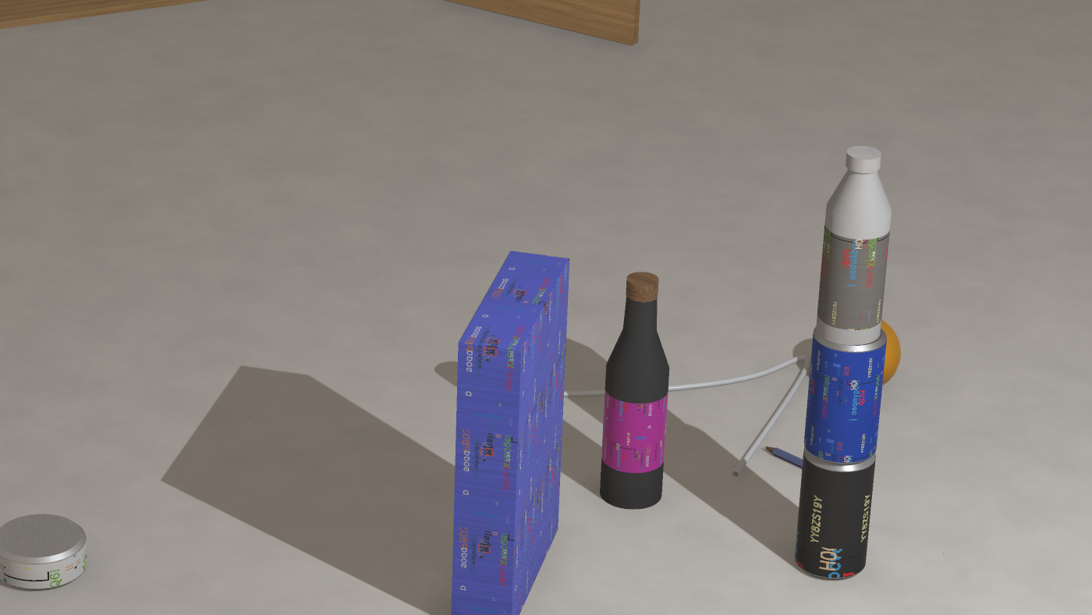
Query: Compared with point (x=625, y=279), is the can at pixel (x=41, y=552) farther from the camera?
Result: No.
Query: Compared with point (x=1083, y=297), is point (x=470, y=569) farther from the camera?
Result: No.
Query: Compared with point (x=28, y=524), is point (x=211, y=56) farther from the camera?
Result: Yes.
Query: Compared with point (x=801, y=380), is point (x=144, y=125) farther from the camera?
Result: Yes.
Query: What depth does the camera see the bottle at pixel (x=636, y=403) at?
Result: 9.5 feet.
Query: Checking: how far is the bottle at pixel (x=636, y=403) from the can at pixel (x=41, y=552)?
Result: 1.9 feet.
